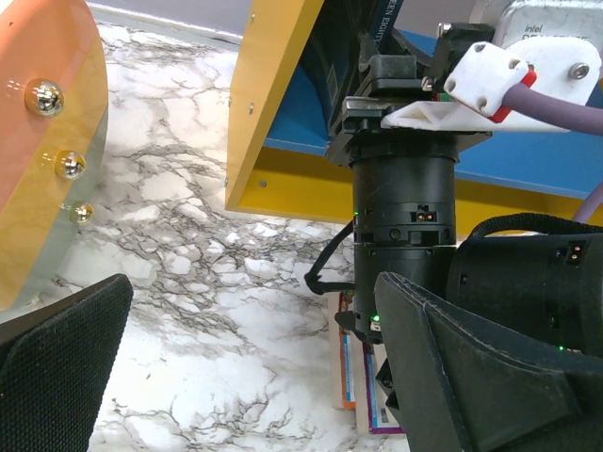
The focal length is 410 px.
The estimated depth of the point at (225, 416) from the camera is 0.39 m.
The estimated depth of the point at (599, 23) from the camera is 0.15 m.
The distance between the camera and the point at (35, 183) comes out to 0.27 m.
